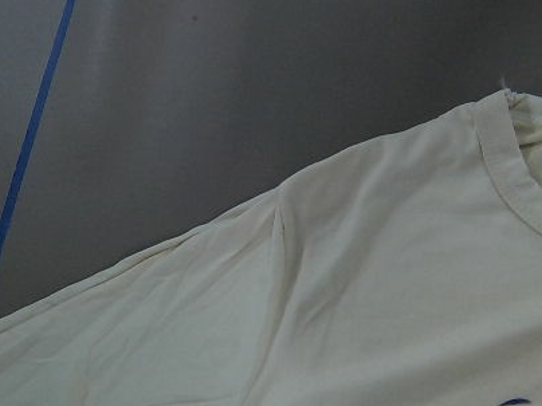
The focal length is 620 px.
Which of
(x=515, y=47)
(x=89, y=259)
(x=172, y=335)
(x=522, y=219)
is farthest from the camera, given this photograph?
(x=89, y=259)

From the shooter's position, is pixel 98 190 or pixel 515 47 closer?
pixel 515 47

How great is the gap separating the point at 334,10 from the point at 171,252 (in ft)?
0.614

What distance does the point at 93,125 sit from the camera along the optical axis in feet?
1.457

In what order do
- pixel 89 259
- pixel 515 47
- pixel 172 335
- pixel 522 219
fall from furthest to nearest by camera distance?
pixel 89 259, pixel 172 335, pixel 515 47, pixel 522 219

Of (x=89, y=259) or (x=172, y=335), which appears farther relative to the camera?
(x=89, y=259)

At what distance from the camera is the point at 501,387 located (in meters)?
0.308

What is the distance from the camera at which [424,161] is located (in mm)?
351

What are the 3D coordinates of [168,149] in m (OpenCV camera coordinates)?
(-0.069, -0.036, 0.415)

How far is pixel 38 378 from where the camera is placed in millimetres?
402

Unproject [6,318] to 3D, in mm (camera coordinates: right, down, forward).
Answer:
(-185, 81, 425)

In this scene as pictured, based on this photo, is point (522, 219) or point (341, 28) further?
point (341, 28)

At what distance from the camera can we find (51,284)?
421 mm

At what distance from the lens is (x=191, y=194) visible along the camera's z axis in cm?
40.0

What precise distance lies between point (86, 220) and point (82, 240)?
0.014 meters

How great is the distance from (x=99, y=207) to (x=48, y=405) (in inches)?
5.22

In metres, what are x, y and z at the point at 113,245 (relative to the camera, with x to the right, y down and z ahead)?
(-0.106, 0.029, 0.411)

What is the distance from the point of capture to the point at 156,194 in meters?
0.409

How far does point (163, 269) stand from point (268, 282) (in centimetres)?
7.3

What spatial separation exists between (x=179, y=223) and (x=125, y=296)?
0.058 metres

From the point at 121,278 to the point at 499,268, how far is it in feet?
0.742

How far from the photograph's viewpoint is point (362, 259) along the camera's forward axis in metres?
0.349

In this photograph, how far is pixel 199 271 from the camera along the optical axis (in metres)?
0.382
